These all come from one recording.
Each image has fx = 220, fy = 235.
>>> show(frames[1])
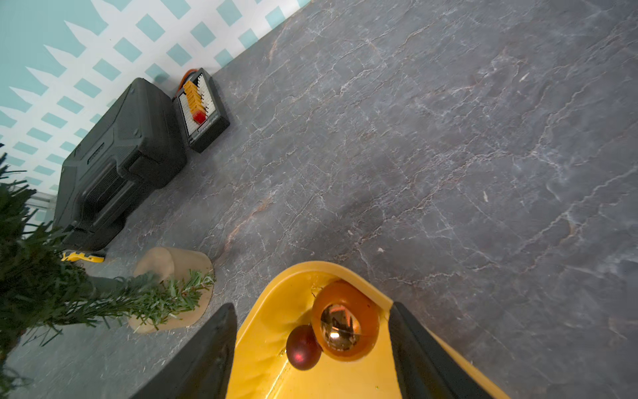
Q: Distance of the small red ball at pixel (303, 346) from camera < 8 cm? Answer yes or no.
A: no
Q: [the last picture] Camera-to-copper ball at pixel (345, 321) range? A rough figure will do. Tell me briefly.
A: Approximately 15 cm.
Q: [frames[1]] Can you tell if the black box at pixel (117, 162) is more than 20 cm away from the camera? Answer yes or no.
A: yes
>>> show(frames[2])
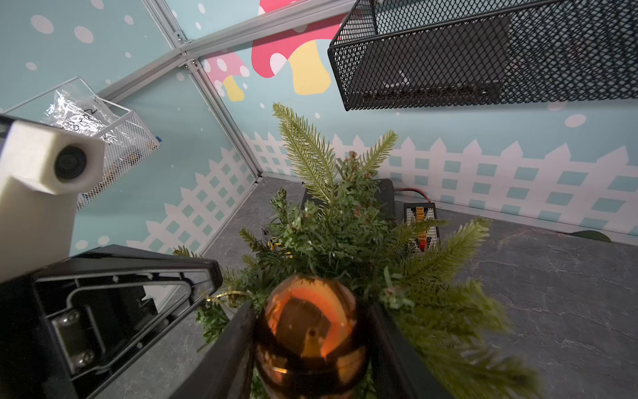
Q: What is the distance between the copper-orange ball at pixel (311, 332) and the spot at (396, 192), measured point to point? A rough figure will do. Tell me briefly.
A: About 58 cm.
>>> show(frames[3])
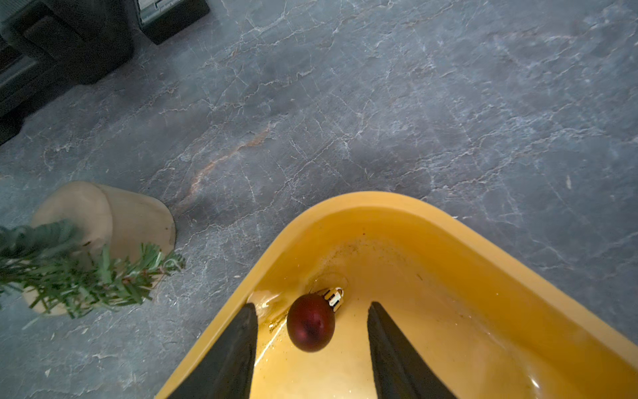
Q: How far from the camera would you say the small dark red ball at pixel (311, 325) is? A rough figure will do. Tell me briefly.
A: Maybe 12 cm.
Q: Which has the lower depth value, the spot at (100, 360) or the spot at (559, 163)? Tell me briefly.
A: Closer: the spot at (559, 163)
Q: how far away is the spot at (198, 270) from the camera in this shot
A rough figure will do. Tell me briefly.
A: 17 cm from the camera.
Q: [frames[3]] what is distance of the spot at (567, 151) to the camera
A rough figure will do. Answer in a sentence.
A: The spot at (567, 151) sits about 14 cm away.
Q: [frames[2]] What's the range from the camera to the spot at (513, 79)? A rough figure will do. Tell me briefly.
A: Somewhere near 21 cm.
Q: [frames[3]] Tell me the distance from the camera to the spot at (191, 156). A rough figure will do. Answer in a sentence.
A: Its depth is about 19 cm.
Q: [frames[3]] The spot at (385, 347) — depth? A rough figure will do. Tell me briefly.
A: Roughly 7 cm.
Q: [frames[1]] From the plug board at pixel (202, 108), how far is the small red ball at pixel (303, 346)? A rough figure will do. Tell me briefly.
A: Roughly 34 cm.
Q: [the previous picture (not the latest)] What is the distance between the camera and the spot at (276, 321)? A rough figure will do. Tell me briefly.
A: Depth: 8 cm.
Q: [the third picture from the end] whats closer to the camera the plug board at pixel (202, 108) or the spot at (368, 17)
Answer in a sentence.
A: The spot at (368, 17) is the nearer one.
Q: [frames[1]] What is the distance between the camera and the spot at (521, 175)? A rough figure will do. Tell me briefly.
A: Around 16 cm.
